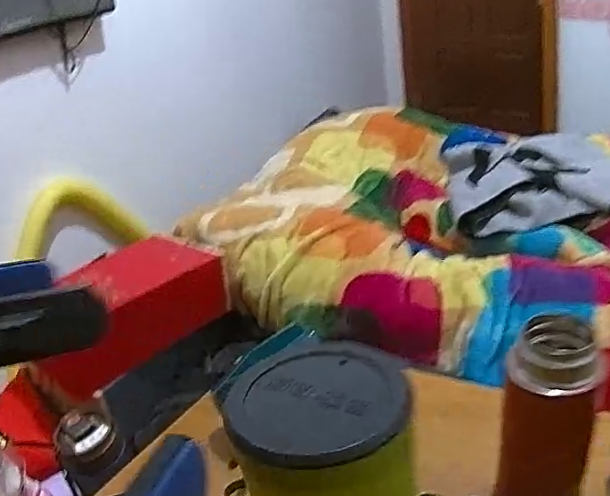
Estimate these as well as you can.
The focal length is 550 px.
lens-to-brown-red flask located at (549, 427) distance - 0.27 m.
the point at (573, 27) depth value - 1.88 m.
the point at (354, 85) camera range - 2.73 m.
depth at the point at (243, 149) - 2.08 m.
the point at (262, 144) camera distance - 2.18 m.
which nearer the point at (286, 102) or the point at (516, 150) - The point at (516, 150).
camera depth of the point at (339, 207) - 0.86 m.
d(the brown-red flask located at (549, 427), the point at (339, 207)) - 0.62 m.
